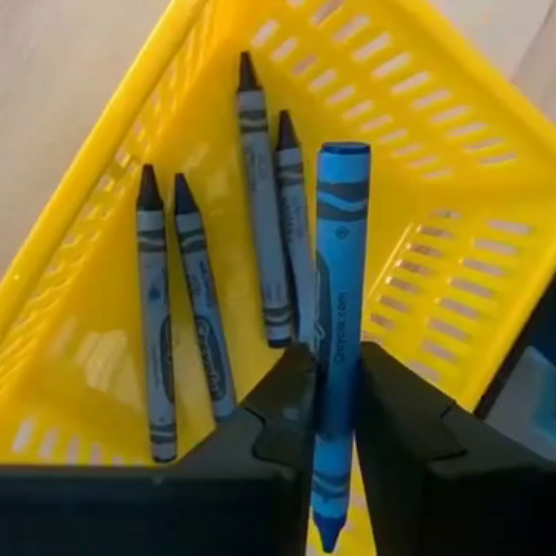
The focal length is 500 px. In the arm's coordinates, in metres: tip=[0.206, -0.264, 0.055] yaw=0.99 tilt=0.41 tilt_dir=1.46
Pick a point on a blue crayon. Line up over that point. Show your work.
Blue crayon: pixel (340, 278)
Where the gripper would land: (251, 310)
Gap right in the picture ≈ -0.007 m, ignoring height (the point only appears right of the landing spot because of the viewpoint)
Gap up in the picture ≈ 0.023 m
Picture right, in the arm's axes = (cos(yaw), sin(yaw)) = (cos(0.99), sin(0.99)) = (0.549, 0.836)
Picture up, in the arm's axes = (-sin(yaw), cos(yaw)) = (-0.836, 0.549)
Move = gap right · picture right + gap up · picture up = -0.007 · (0.549, 0.836) + 0.023 · (-0.836, 0.549) = (-0.023, 0.007) m
Goal = tip + move = (0.206, -0.264) + (-0.023, 0.007) = (0.183, -0.257) m
Distance to move = √((-0.023)² + 0.007²) = 0.024 m
Lined up already (within 0.02 m)? 0.024 ≥ 0.02, so no
